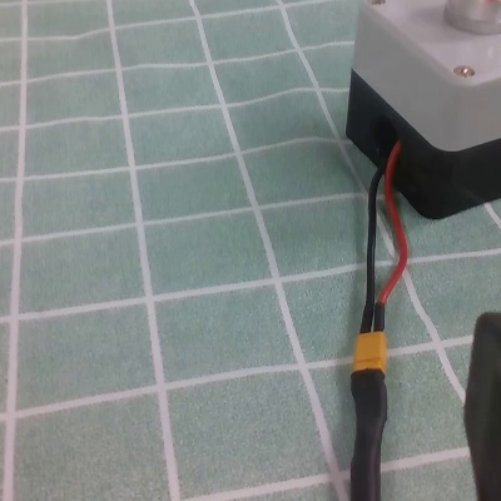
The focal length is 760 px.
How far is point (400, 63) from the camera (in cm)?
29.3
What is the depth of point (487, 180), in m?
0.305
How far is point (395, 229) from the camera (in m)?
0.302
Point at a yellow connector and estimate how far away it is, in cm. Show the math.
Pixel: (371, 343)
Opposite edges: (355, 352), (386, 352)
Span in pixels = 386 - 355 = 31 px
Actual span ≈ 1.0 cm
Depth = focal length × actual span / span in pixels = 760 × 1.0 / 31 = 24.5 cm
